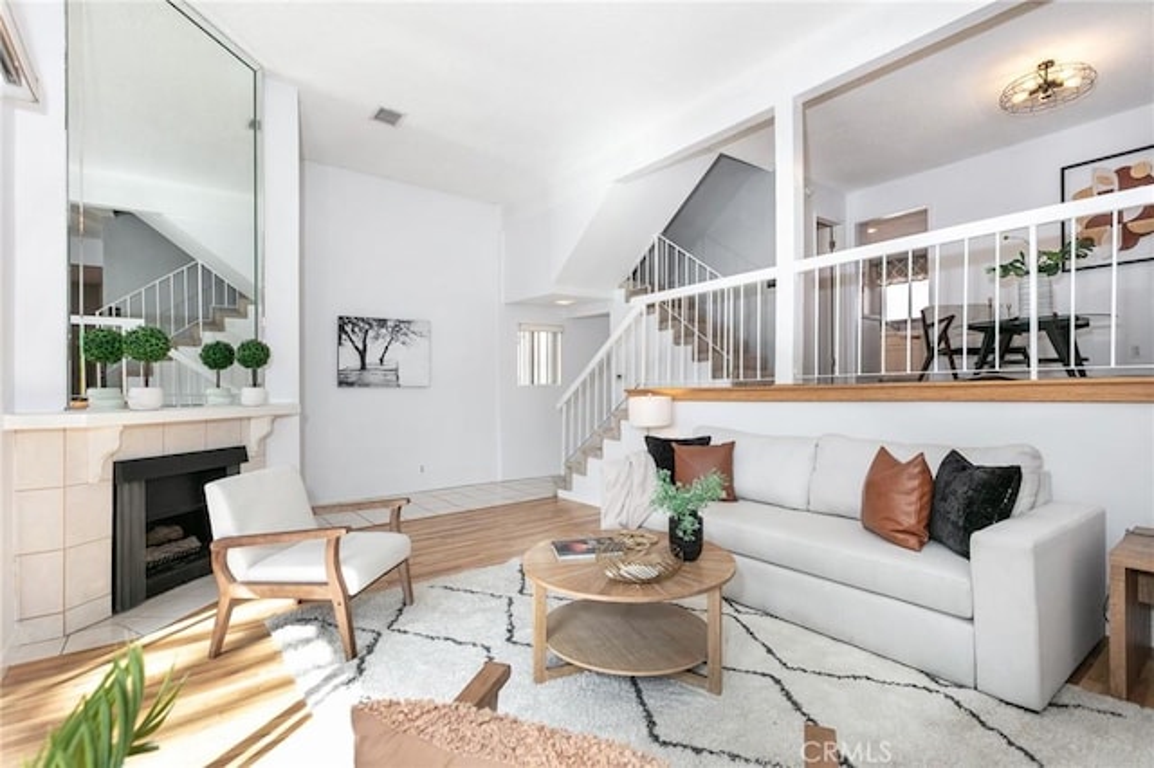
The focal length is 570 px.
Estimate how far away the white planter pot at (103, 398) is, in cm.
289.6
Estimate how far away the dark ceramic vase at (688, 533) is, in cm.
241.2
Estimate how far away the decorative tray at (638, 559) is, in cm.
230.5
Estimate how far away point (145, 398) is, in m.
3.057
